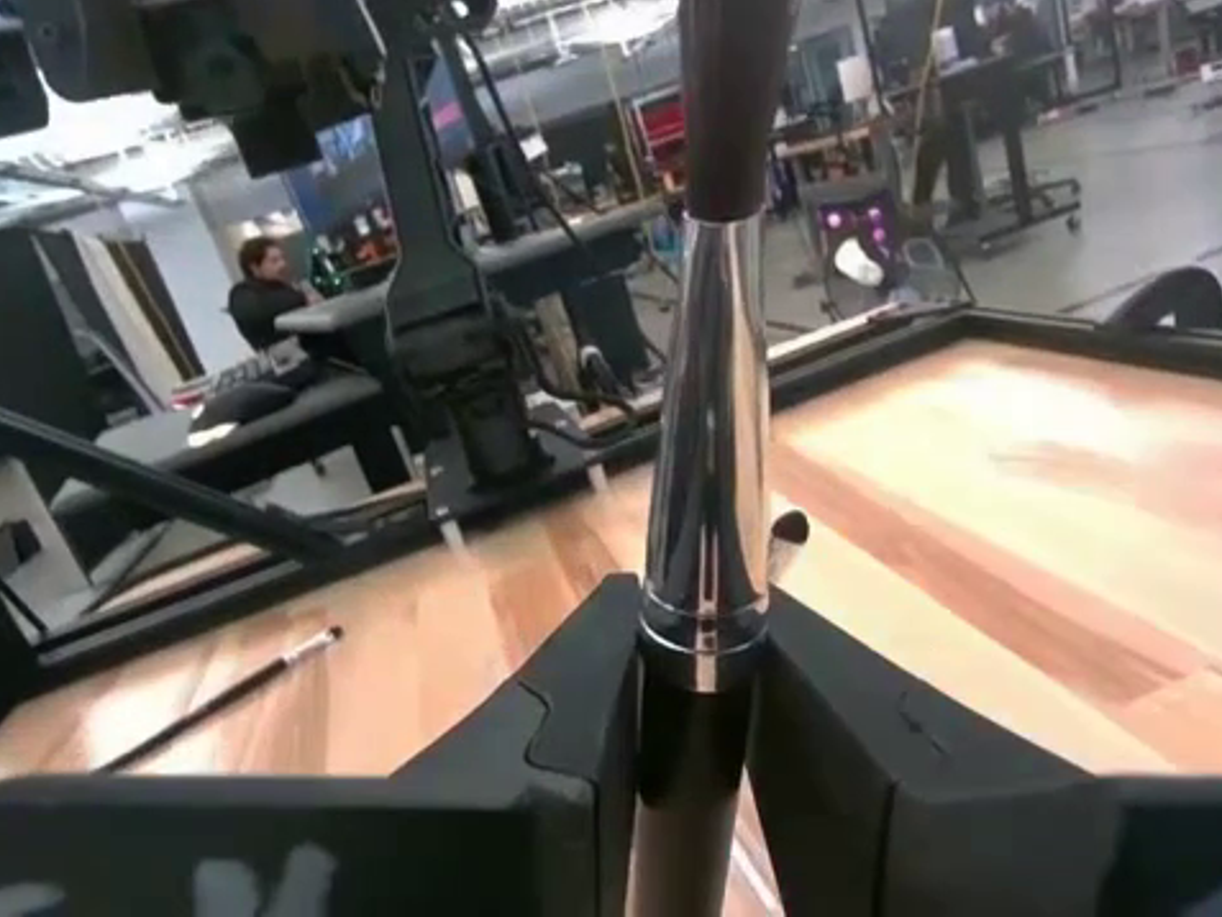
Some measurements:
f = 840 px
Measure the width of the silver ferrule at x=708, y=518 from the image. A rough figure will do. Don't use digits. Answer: one centimetre
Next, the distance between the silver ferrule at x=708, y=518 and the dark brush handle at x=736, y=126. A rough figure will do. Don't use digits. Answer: four centimetres
